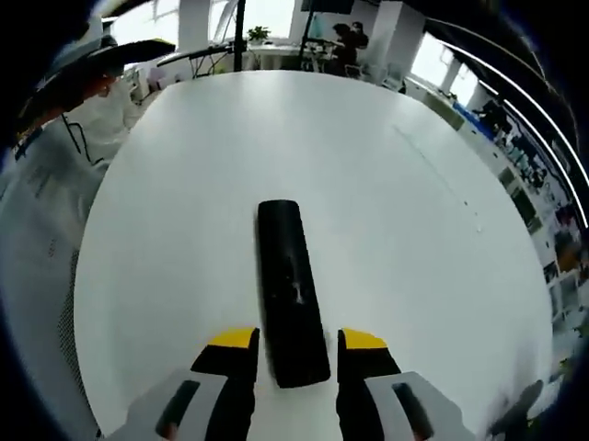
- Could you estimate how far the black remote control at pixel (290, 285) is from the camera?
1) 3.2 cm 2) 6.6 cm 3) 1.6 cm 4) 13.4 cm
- 4
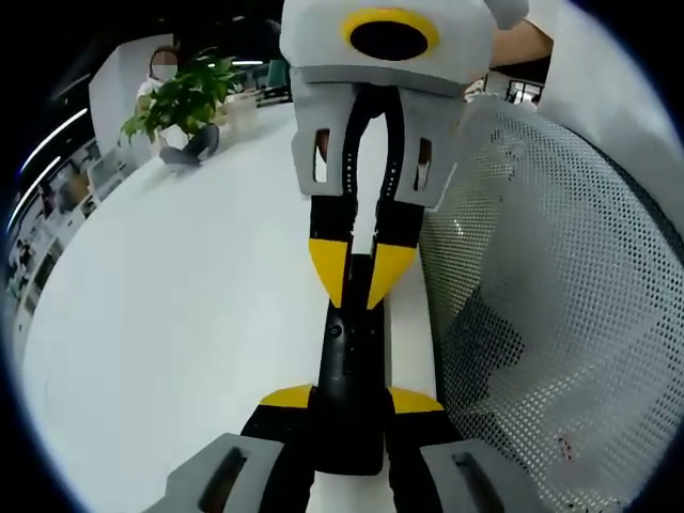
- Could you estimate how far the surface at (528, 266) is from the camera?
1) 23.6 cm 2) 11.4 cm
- 2
